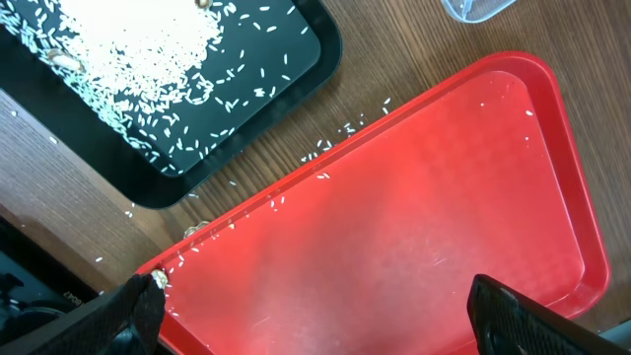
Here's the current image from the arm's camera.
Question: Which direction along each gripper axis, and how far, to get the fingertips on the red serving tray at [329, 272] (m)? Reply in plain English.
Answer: In the end effector's own frame, reaching the red serving tray at [329, 272] takes a move of 0.014 m to the right, 0.145 m down and 0.167 m forward.

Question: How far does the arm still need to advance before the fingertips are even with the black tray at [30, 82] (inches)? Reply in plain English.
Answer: The approach depth from the fingertips to the black tray at [30, 82] is about 5.9 in.

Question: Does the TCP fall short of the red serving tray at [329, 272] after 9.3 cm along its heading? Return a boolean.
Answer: True

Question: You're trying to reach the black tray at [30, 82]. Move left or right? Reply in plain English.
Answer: To reach the black tray at [30, 82], the hand has to go left.

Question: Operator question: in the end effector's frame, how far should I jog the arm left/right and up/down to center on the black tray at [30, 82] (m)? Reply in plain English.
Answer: The alignment correction needed for the black tray at [30, 82] in the gripper's own frame is 0.194 m to the left and 0.036 m up.

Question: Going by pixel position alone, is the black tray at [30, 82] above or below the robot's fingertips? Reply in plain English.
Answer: In the image, the black tray at [30, 82] is above the robot's fingertips.

